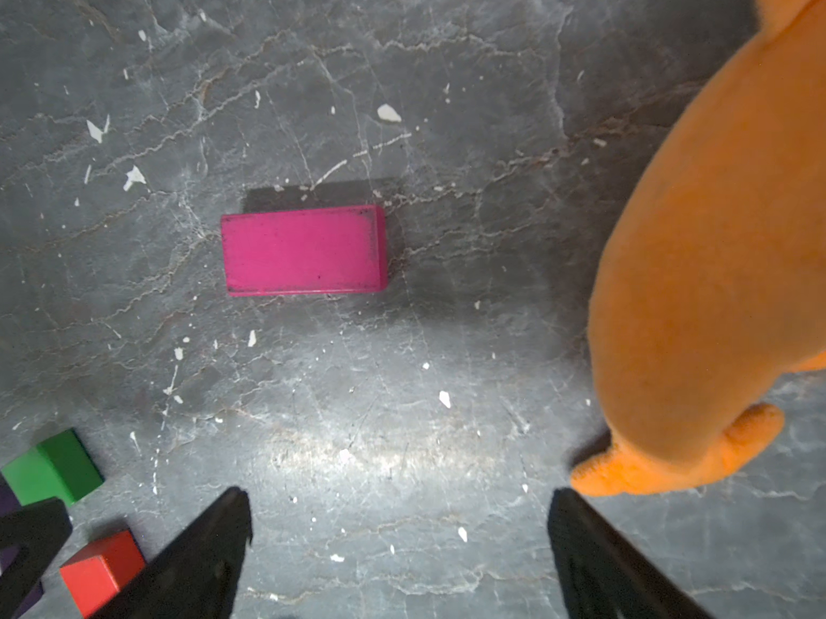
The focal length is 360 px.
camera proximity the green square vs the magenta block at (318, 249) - The magenta block
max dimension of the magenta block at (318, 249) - 6.1 cm
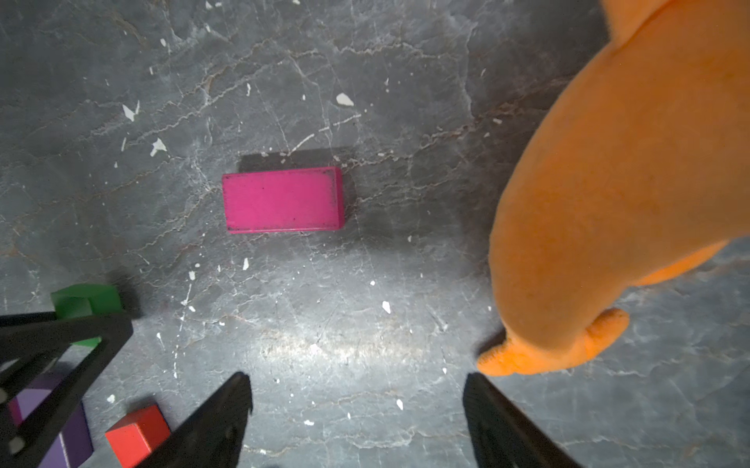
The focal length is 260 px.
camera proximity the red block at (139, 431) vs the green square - The green square
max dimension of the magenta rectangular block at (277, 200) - 6.1 cm
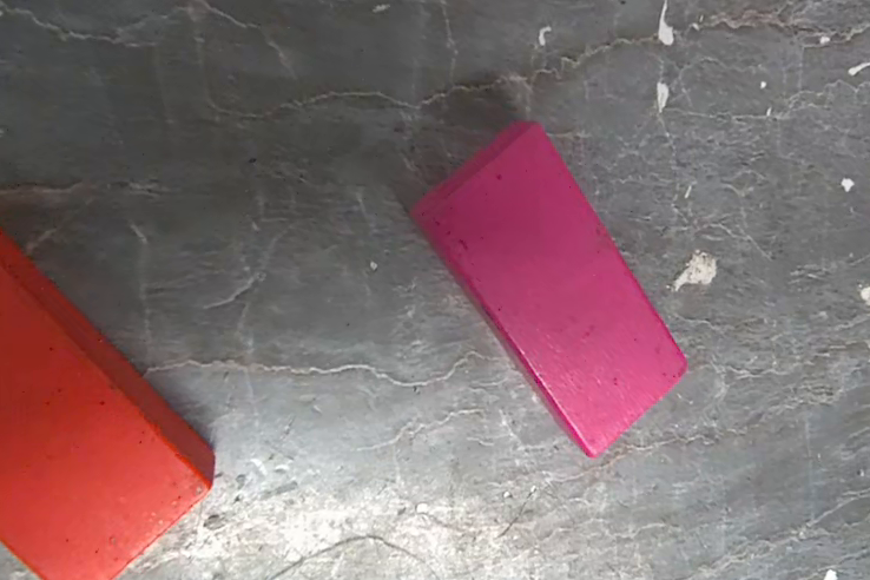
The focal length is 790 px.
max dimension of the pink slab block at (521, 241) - 6.1 cm
